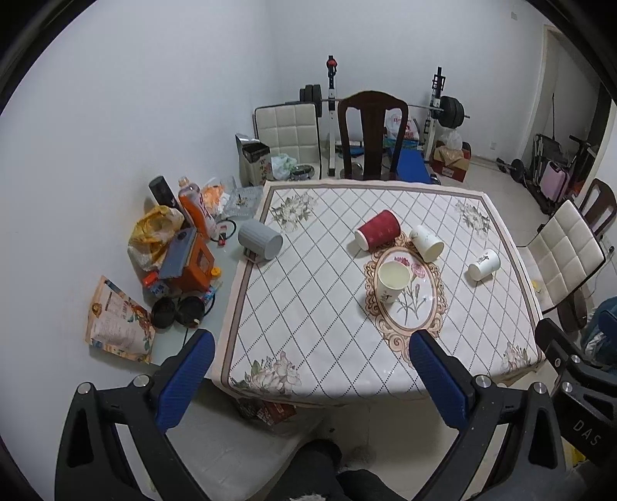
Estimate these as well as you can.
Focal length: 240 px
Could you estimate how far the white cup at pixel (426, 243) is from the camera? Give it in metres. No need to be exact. 0.56 metres
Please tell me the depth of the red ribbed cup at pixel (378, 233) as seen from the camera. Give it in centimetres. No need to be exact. 59 centimetres
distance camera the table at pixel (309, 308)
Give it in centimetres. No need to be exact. 55 centimetres
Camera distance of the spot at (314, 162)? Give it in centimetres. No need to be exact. 148 centimetres
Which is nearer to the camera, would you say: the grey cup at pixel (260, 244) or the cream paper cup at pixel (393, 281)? the cream paper cup
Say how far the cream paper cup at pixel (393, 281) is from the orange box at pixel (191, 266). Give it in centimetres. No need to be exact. 47 centimetres
